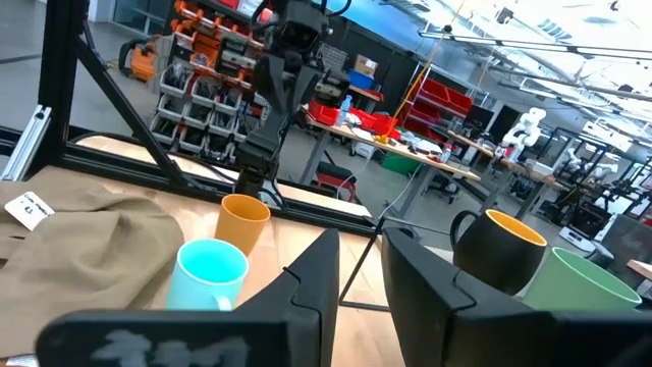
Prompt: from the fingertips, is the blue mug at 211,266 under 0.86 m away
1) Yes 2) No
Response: 1)

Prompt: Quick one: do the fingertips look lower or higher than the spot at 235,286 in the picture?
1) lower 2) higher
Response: 2)

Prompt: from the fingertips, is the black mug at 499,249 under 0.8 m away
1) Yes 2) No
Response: 1)

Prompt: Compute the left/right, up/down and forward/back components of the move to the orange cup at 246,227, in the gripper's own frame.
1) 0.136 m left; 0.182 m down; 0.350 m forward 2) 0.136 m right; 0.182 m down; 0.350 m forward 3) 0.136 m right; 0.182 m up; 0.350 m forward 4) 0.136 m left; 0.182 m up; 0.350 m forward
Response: 1)

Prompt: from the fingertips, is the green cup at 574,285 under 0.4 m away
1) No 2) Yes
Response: 2)

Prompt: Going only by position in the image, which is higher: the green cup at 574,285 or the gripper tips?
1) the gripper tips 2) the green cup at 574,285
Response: 1)

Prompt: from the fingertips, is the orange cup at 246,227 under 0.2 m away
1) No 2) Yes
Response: 1)

